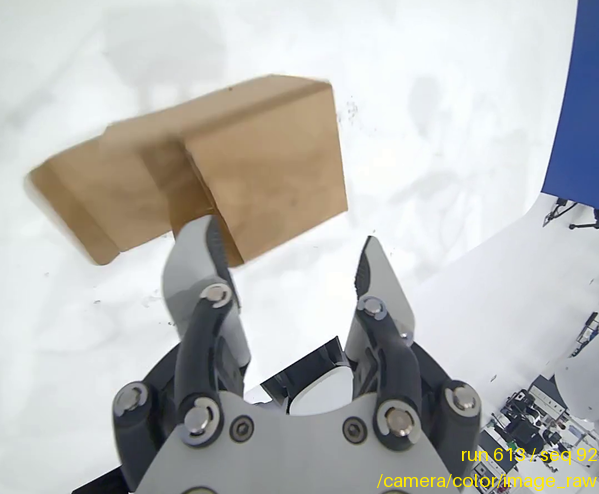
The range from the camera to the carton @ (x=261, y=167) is 0.136 m.
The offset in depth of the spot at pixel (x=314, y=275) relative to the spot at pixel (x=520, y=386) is -4.602 m.
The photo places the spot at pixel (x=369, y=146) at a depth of 0.267 m.
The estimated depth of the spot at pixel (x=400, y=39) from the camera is 0.233 m.
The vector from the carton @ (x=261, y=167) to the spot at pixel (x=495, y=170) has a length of 0.407 m.
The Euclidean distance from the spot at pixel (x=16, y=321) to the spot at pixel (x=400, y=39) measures 0.400 m.
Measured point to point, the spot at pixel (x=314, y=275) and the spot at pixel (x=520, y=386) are 6.824 m apart.
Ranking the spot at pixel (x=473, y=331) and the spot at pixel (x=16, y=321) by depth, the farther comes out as the spot at pixel (x=473, y=331).
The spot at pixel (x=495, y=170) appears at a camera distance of 0.386 m.
